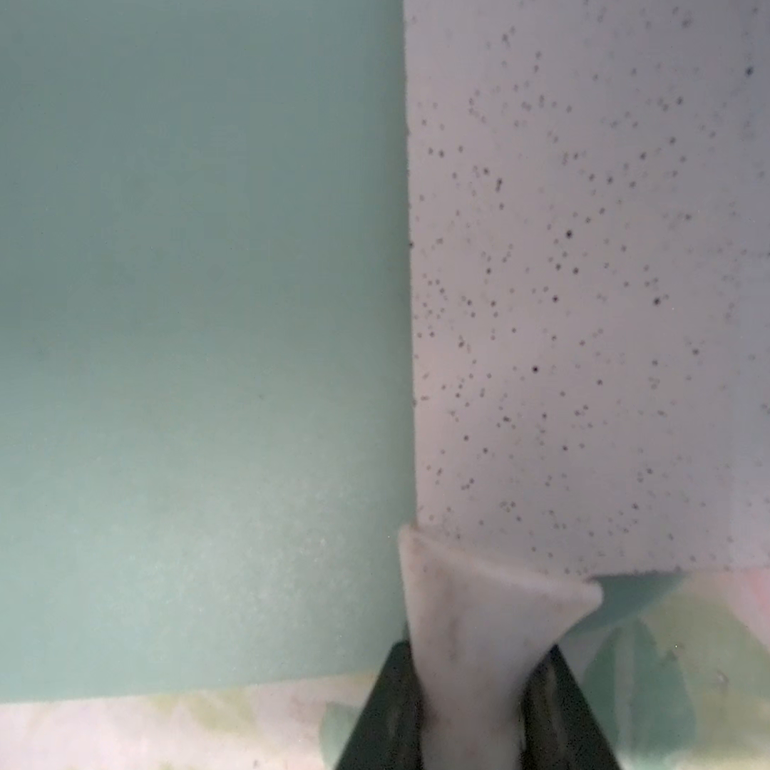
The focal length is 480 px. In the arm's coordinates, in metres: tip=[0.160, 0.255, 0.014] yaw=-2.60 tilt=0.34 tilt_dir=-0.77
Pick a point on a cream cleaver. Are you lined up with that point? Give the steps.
Cream cleaver: pixel (608, 276)
Where the gripper would land: (479, 654)
Gap right in the image ≈ 0.022 m
Gap up in the image ≈ 0.069 m
Image right, in the arm's axes = (cos(yaw), sin(yaw)) = (cos(-2.60), sin(-2.60)) = (-0.857, -0.516)
Image up, in the arm's axes = (-sin(yaw), cos(yaw)) = (0.516, -0.857)
Move = gap right · image right + gap up · image up = 0.022 · (-0.857, -0.516) + 0.069 · (0.516, -0.857) = (0.017, -0.070) m
New position = tip + move = (0.160, 0.255) + (0.017, -0.070) = (0.177, 0.185) m
Length of the move = √(0.017² + (-0.070)²) = 0.072 m
Lined up (within 0.02 m)? 0.072 ≥ 0.02, so no
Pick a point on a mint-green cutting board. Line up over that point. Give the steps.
Mint-green cutting board: pixel (66, 312)
Where the gripper would land: (479, 654)
Gap right in the image ≈ -0.082 m
Gap up in the image ≈ 0.062 m
Image right, in the arm's axes = (cos(yaw), sin(yaw)) = (cos(-2.60), sin(-2.60)) = (-0.857, -0.516)
Image up, in the arm's axes = (-sin(yaw), cos(yaw)) = (0.516, -0.857)
Move = gap right · image right + gap up · image up = -0.082 · (-0.857, -0.516) + 0.062 · (0.516, -0.857) = (0.102, -0.011) m
New position = tip + move = (0.160, 0.255) + (0.102, -0.011) = (0.262, 0.244) m
Length of the move = √(0.102² + (-0.011)²) = 0.103 m
Lined up before moving (within 0.02 m)? 0.103 ≥ 0.02, so no
